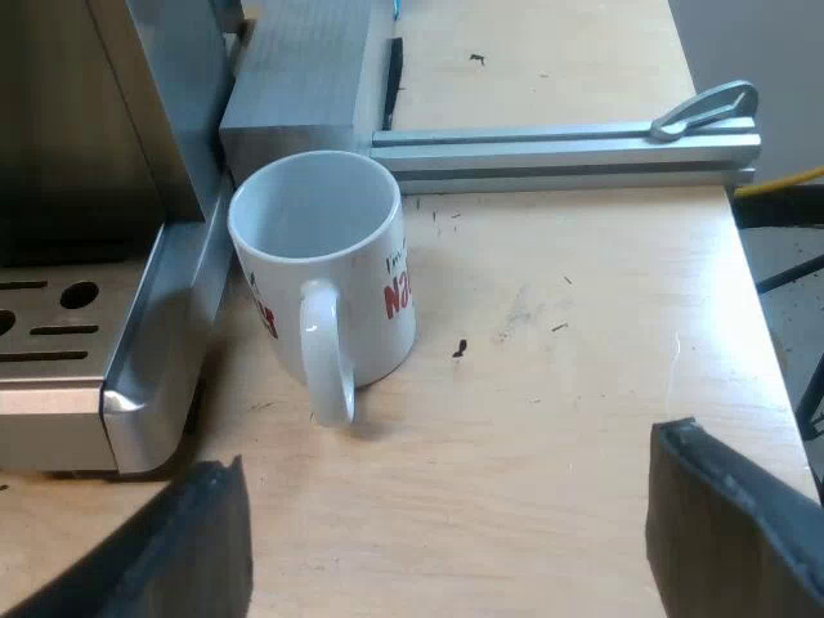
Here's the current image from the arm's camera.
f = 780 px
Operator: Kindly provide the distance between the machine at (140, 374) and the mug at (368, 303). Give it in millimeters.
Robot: 109
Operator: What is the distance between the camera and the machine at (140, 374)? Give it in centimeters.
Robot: 36.2
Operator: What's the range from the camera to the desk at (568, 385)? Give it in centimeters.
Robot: 40.5
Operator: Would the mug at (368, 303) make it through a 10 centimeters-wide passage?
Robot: Yes.
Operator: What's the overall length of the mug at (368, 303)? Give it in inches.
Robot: 4.8
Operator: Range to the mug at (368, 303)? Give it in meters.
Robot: 0.372
